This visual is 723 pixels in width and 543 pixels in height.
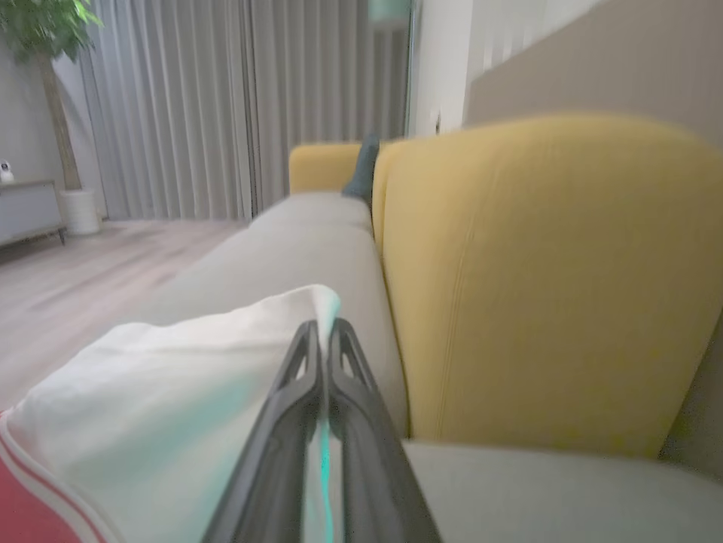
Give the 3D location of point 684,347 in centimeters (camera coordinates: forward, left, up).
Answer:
(42.4, -35.1, -8.3)

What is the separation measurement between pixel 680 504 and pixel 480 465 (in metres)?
0.17

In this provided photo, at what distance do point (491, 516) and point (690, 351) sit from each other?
0.31 meters

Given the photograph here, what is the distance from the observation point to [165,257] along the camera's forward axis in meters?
2.34

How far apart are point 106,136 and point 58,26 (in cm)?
113.3

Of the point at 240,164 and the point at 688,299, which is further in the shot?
the point at 240,164

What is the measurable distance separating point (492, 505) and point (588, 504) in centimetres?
8.4

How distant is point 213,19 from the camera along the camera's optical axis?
10.499 ft

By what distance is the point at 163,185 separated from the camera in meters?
3.57

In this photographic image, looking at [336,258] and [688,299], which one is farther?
[336,258]

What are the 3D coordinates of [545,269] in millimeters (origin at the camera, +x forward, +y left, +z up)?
(398, -186, 1)

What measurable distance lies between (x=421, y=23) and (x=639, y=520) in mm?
3192

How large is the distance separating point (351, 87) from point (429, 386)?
3411mm

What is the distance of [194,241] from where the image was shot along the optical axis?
109.04 inches

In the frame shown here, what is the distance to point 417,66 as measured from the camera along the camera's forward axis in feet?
9.59

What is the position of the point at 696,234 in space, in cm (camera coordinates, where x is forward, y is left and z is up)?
(38.8, -32.4, 3.6)

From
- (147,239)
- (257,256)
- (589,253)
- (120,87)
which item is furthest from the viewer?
(120,87)

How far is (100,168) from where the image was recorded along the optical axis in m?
3.50

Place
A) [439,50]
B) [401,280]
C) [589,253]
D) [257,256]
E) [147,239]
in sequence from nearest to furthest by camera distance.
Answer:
[589,253] < [401,280] < [257,256] < [439,50] < [147,239]

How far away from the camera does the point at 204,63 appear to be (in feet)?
10.80

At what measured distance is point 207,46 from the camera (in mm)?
3254

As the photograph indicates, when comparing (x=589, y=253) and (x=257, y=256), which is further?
(x=257, y=256)

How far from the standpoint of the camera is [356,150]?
8.574 feet
